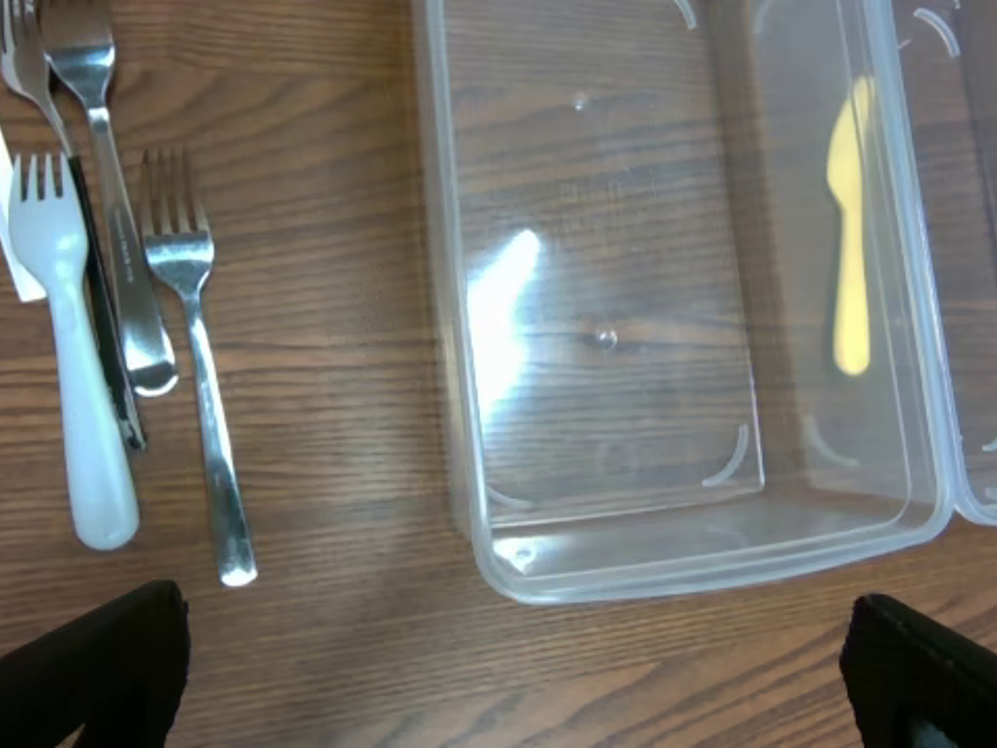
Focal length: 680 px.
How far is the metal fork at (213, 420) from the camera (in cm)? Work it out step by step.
Physical size ≈ 18.1 cm
Endpoints: (160, 154), (246, 581)
Size in pixels = sqrt((246 - 160)^2 + (581 - 154)^2) = 436 px
Depth = focal length * physical size / size in pixels = 680 * 18.1 / 436 = 28.2 cm
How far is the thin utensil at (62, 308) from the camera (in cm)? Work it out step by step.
Physical size ≈ 15.8 cm
Endpoints: (34, 155), (107, 550)
Size in pixels = sqrt((107 - 34)^2 + (550 - 155)^2) = 402 px
Depth = focal length * physical size / size in pixels = 680 * 15.8 / 402 = 26.7 cm
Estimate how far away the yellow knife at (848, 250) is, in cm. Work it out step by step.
Physical size ≈ 11.9 cm
Endpoints: (846, 375), (851, 96)
Size in pixels = sqrt((851 - 846)^2 + (375 - 96)^2) = 279 px
Depth = focal length * physical size / size in pixels = 680 * 11.9 / 279 = 29.0 cm
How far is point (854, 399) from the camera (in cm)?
29.9
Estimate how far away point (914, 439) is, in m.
0.26
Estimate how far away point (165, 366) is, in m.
0.27
